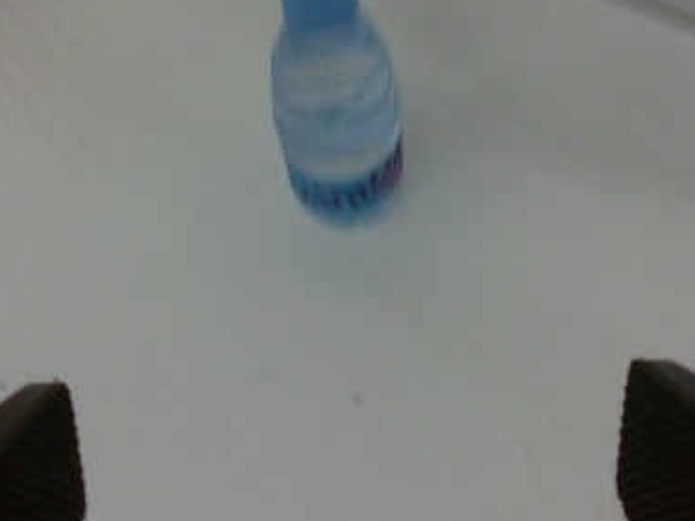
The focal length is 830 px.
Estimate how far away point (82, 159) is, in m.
0.507
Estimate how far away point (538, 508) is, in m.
0.397
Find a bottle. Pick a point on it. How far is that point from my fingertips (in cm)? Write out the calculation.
Where the fingertips would meet: at (357, 460), depth ~ 11.9 cm
Bottle: at (335, 93), depth ~ 39.1 cm
Forward = object depth - fingertip depth = 39.1 - 11.9 = 27.2 cm
Right of the fingertips ~ 0.7 cm
Down from the fingertips ~ -9.9 cm
Total distance = sqrt(forward**2 + right**2 + down**2) = sqrt(27.2**2 + 0.7**2 + (-9.9)**2) = 29.0 cm
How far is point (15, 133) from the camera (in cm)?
52.0
